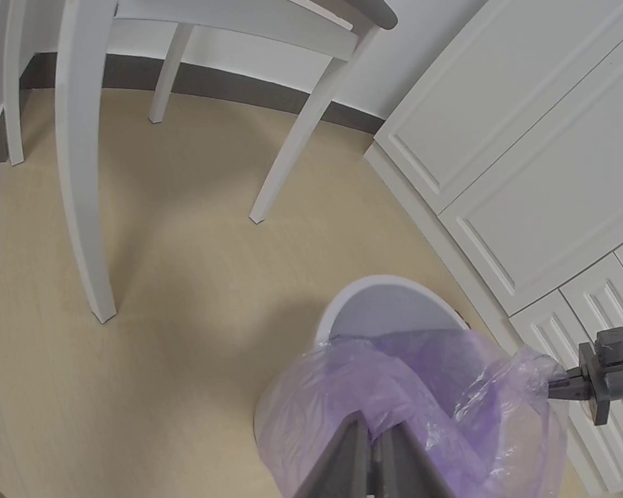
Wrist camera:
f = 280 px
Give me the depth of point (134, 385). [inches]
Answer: 12.2
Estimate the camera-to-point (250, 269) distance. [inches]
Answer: 20.0
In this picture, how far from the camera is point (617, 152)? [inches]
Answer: 16.7
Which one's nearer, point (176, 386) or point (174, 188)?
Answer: point (176, 386)
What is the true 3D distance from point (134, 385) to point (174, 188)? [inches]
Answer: 14.5
